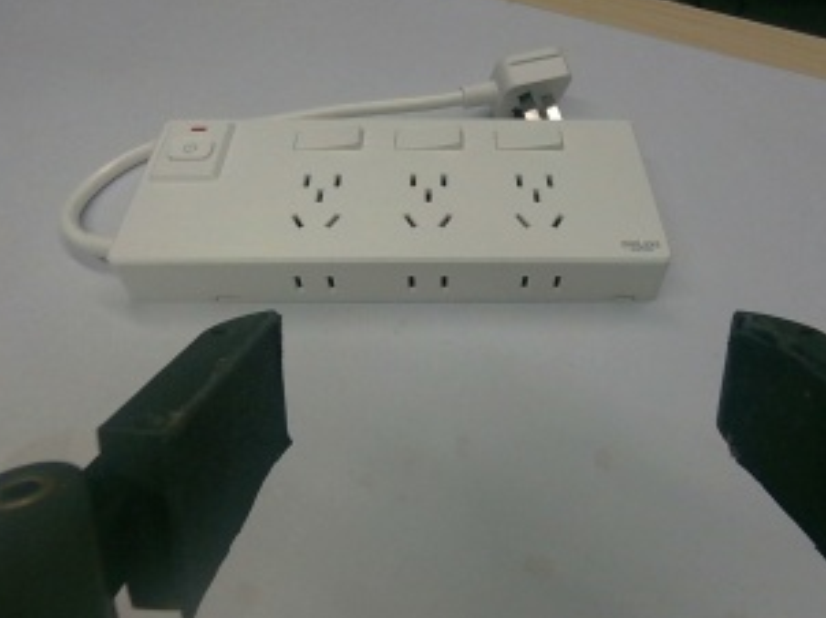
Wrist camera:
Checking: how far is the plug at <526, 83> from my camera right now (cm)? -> 28.0 cm
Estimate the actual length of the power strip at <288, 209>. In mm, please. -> 210 mm
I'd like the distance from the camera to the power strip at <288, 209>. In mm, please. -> 236 mm
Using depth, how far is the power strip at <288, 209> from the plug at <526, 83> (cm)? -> 12.8 cm
